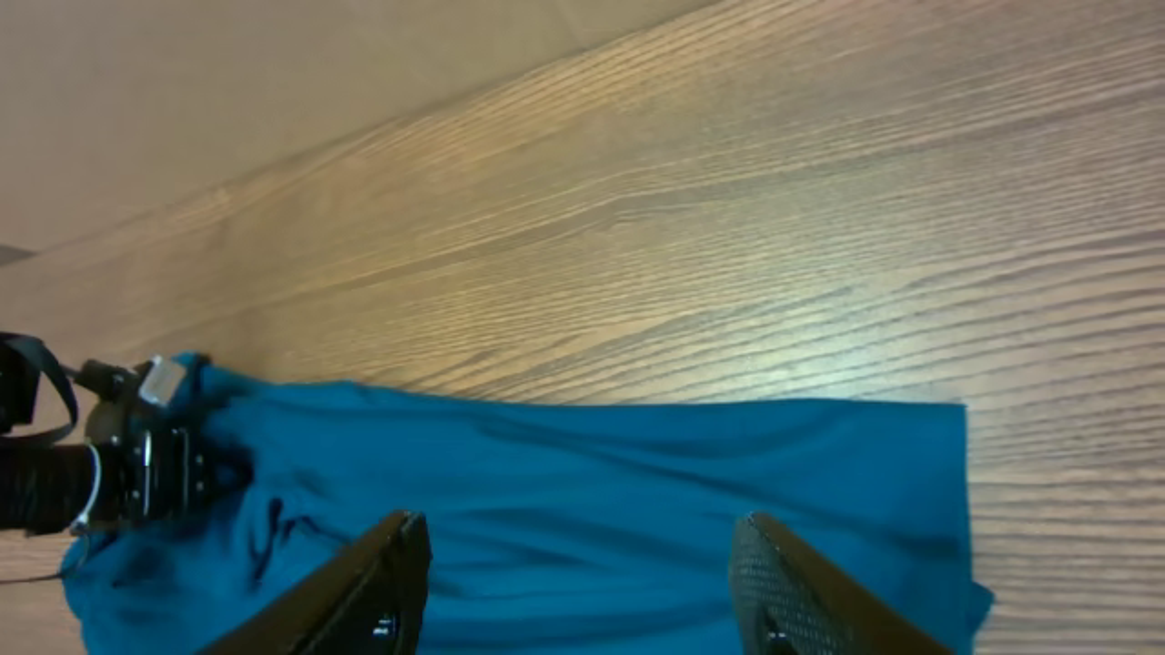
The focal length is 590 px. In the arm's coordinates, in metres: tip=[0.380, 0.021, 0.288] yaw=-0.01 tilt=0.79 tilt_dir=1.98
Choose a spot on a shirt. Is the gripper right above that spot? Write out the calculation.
Shirt: pixel (599, 473)
Spot straight below the gripper: (763, 508)
Offset right in the picture ~ -0.101 m
Offset up in the picture ~ 0.021 m
Picture right, in the arm's axes = (cos(yaw), sin(yaw)) = (cos(-0.01), sin(-0.01)) = (1.000, -0.010)
Picture up, in the arm's axes = (-sin(yaw), cos(yaw)) = (0.010, 1.000)
Move = offset right * picture right + offset up * picture up = -0.101 * (1.000, -0.010) + 0.021 * (0.010, 1.000) = (-0.101, 0.022) m
New position = tip + move = (0.380, 0.021) + (-0.101, 0.022) = (0.279, 0.043) m
Distance to move = sqrt((-0.101)**2 + 0.022**2) = 0.103 m
Lined up (within 0.02 m)? 0.103 >= 0.02, so no
